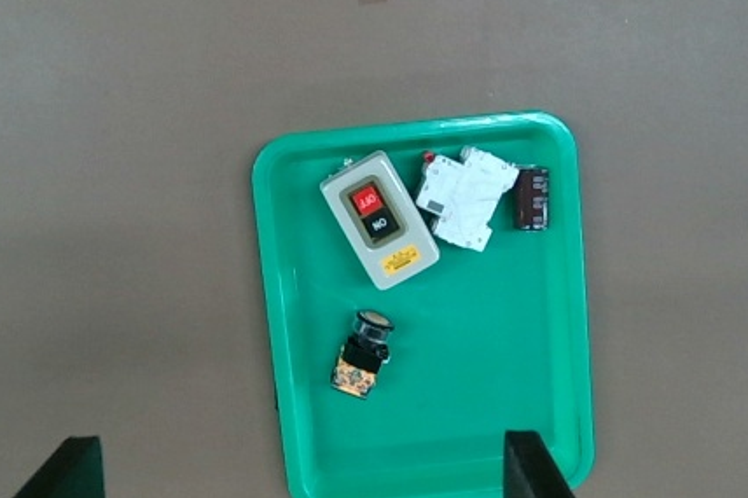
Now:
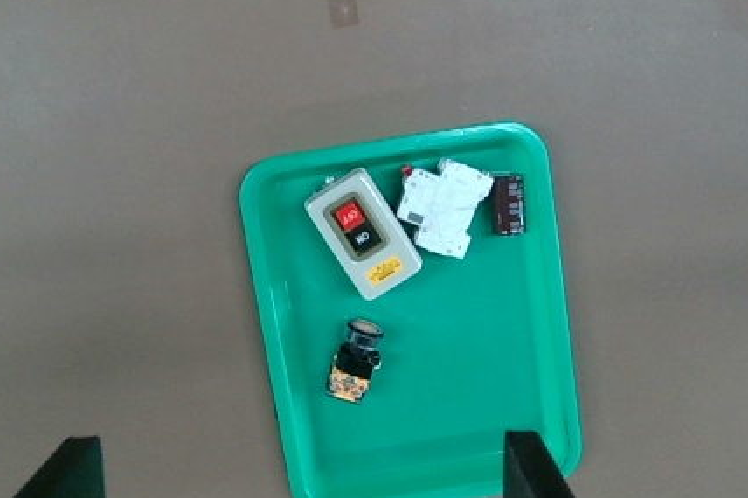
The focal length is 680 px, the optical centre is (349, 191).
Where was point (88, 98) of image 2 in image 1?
[98, 64]
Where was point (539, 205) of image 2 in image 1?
[564, 200]
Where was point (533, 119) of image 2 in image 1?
[563, 111]
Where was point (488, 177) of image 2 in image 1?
[513, 168]
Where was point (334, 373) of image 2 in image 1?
[340, 365]
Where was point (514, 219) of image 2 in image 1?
[537, 214]
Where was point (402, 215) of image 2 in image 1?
[422, 203]
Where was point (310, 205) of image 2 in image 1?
[325, 187]
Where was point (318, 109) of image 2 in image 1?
[339, 88]
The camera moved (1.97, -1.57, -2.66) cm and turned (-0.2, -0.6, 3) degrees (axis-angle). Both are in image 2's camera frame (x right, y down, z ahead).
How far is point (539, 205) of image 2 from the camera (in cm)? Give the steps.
Match in image 1: (564, 200)
Lens distortion: small
Without the rotation = (564, 200) rotated by (0.2, 0.6, -3) degrees = (572, 186)
Shift in x = 572 - 539 = 33 px
Pixels from centre = 572 - 349 = 223 px
Depth = (focal length * move right - pixels from centre * move ahead) / shift = (680 * 1.97 - 223 * (-2.66)) / 33 = (1339.6 - (-593.18)) / 33 = 1932.78 / 33 = 58.6 cm
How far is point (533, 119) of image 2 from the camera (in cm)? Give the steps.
Match in image 1: (563, 111)
Lens distortion: small
Without the rotation = (563, 111) rotated by (0.2, 0.6, -3) degrees = (566, 97)
Shift in x = 566 - 533 = 33 px
Pixels from centre = 566 - 349 = 217 px
Depth = (focal length * move right - pixels from centre * move ahead) / shift = (680 * 1.97 - 217 * (-2.66)) / 33 = (1339.6 - (-577.22)) / 33 = 1916.82 / 33 = 58.1 cm
